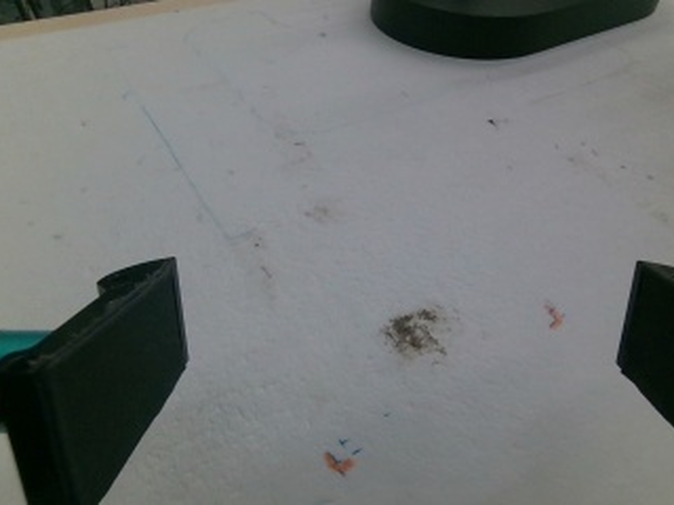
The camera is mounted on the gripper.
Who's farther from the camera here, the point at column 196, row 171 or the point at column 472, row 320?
The point at column 196, row 171
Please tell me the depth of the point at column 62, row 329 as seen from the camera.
0.067 m
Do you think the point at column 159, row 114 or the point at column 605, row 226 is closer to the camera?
The point at column 605, row 226
